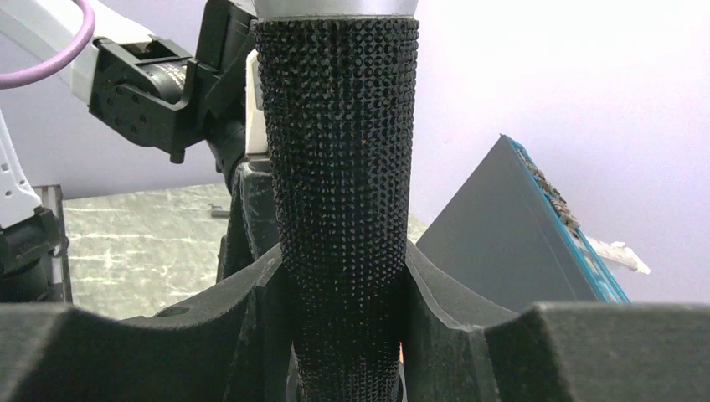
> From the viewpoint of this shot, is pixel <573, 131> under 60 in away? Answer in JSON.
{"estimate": true}
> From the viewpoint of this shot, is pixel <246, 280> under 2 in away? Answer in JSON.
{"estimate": false}
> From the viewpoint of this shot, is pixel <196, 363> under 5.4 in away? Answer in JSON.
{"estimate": true}
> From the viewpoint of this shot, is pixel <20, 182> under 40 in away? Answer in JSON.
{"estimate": true}
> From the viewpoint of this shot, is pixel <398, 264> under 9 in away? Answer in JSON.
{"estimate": true}
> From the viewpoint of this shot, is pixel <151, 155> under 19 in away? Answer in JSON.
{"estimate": false}
